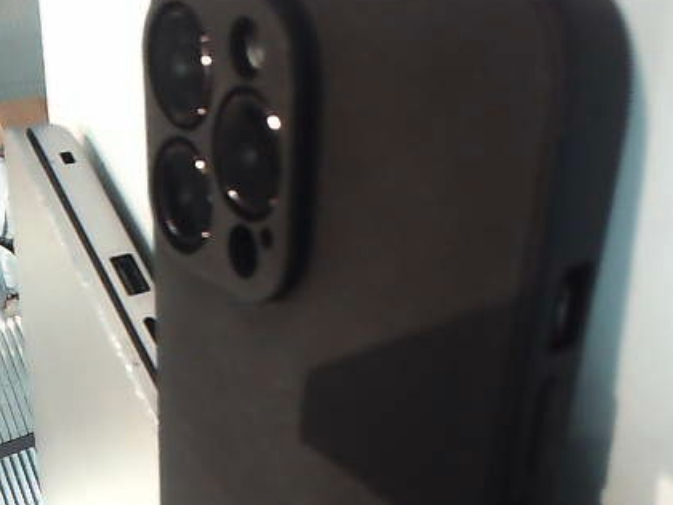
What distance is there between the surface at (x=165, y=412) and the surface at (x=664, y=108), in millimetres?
roughly 107mm
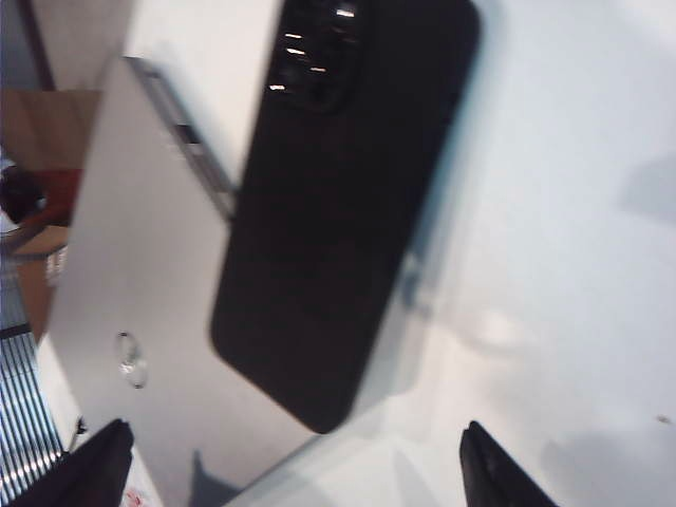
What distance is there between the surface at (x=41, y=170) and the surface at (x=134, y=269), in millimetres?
roughly 1340mm
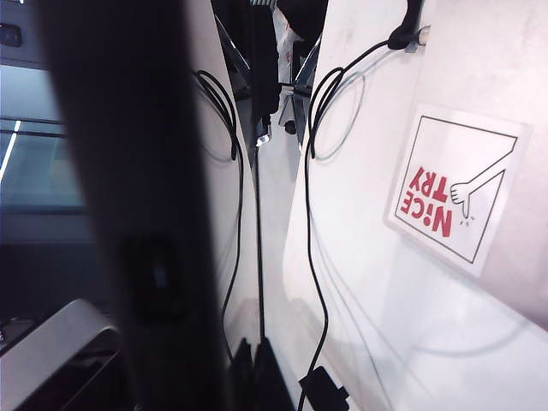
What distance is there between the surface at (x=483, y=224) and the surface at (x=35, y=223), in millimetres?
roughly 3393mm
